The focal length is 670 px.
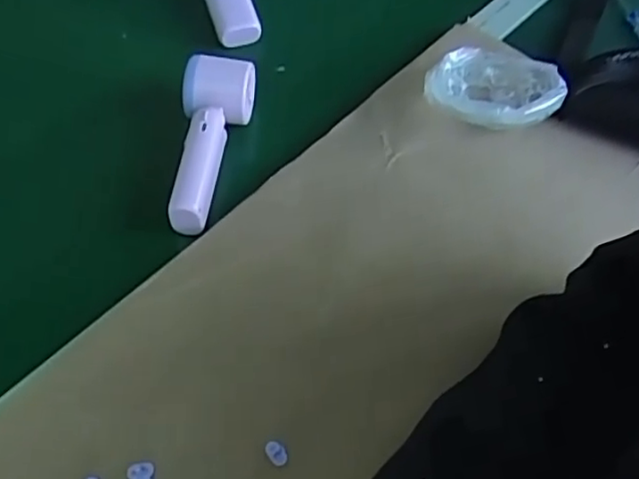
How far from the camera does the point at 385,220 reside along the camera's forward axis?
0.553 m

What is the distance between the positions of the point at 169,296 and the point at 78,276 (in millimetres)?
246

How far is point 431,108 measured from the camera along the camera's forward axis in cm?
58.7

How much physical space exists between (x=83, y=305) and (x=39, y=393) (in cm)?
29.4

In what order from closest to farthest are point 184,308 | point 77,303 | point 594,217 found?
point 184,308, point 594,217, point 77,303

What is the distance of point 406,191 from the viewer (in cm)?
56.1

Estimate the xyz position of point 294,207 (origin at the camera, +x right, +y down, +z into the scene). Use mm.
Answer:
(-20, -26, 543)

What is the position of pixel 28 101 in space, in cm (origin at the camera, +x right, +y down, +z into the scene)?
(-28.6, -13.5, 65.0)

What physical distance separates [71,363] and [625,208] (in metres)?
0.450

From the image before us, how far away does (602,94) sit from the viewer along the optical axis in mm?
589

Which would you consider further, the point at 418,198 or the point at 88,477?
the point at 418,198

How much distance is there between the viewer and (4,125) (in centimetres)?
64.2

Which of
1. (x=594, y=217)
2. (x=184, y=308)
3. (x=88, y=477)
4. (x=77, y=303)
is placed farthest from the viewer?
(x=77, y=303)

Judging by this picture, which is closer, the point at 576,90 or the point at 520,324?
the point at 520,324

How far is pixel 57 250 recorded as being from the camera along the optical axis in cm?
66.9

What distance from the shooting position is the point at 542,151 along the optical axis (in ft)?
1.894

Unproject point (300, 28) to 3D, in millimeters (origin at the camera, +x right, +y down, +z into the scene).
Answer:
(-26, -297, 938)

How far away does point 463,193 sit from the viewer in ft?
1.850

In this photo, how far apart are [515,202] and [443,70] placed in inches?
5.09

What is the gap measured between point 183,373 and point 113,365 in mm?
47

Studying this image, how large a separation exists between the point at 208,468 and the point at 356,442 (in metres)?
0.098

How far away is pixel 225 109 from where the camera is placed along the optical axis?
0.572 meters
